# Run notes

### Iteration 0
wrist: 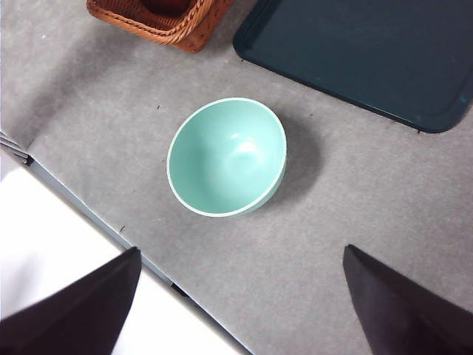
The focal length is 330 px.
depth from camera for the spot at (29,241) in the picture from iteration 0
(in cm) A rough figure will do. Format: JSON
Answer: {"result_cm": 43}
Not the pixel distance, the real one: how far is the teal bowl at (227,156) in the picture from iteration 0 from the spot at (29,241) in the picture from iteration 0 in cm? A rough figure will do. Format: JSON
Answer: {"result_cm": 28}

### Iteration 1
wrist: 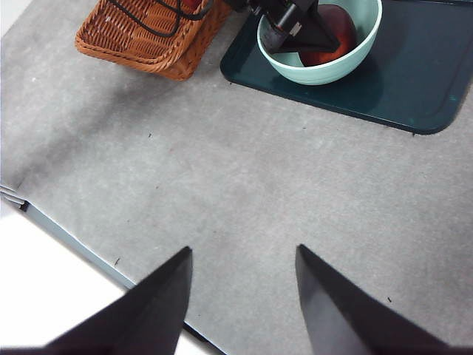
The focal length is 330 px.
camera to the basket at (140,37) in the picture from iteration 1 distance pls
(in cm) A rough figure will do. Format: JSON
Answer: {"result_cm": 50}
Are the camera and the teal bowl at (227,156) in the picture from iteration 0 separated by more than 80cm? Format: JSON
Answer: {"result": false}

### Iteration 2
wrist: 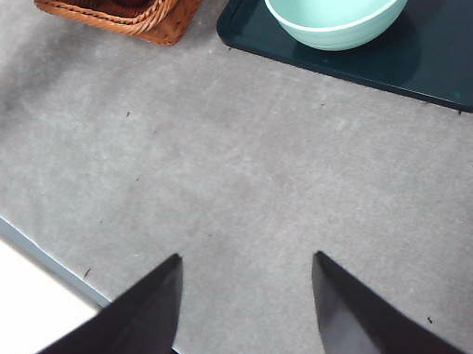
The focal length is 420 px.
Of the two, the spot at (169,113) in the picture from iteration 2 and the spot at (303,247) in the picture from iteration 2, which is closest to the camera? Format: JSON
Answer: {"result": "spot at (303,247) in the picture from iteration 2"}
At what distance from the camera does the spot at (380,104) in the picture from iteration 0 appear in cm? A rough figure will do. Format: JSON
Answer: {"result_cm": 33}
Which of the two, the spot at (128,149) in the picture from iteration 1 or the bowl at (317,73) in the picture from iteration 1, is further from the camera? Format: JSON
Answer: {"result": "spot at (128,149) in the picture from iteration 1"}
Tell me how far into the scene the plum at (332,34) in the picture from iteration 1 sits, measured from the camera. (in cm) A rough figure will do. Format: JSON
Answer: {"result_cm": 32}
